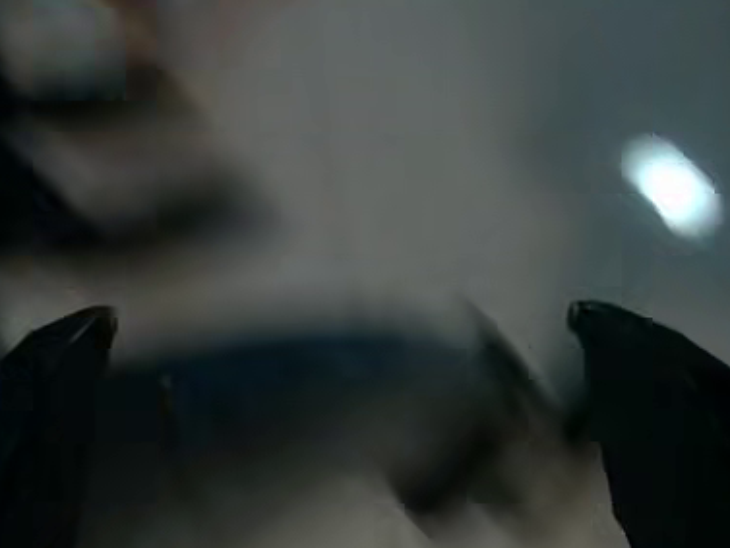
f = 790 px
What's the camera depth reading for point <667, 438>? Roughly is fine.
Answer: About 9 centimeters.
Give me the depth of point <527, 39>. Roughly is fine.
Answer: 82 centimeters or so.
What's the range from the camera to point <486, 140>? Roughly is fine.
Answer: Depth: 83 centimeters.
